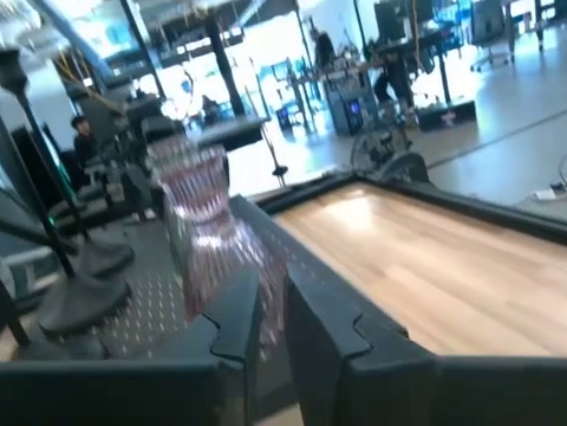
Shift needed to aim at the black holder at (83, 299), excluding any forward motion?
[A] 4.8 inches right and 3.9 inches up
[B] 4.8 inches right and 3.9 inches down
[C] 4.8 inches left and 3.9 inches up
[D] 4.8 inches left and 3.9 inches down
D
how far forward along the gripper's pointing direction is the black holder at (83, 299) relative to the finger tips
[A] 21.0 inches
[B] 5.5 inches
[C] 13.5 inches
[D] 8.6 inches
B
